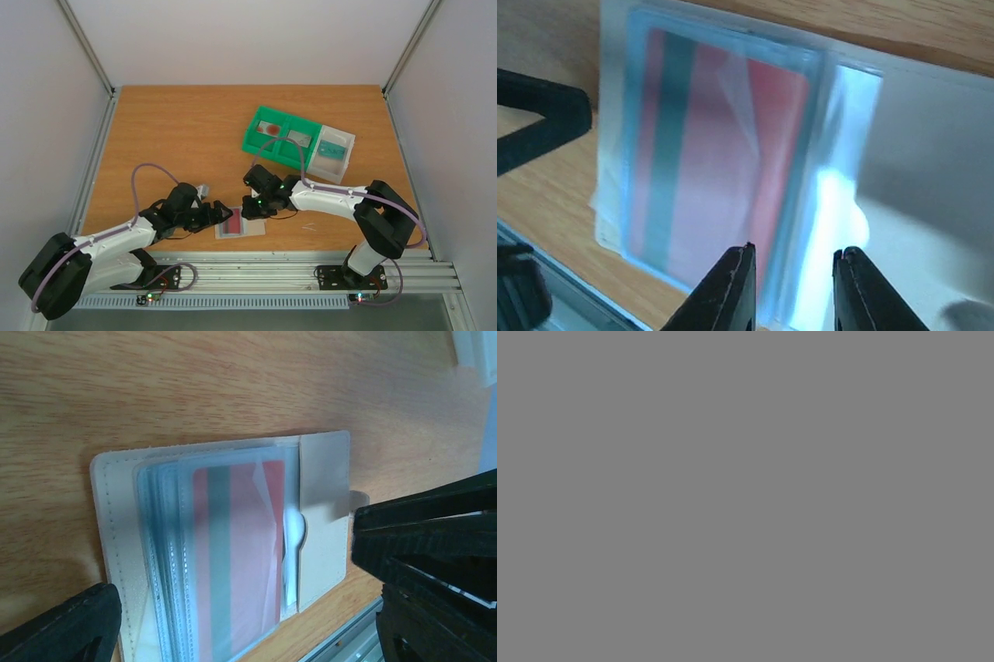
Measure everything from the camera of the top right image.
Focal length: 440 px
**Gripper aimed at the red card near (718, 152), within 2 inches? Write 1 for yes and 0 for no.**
1

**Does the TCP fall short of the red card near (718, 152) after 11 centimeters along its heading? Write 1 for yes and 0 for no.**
0

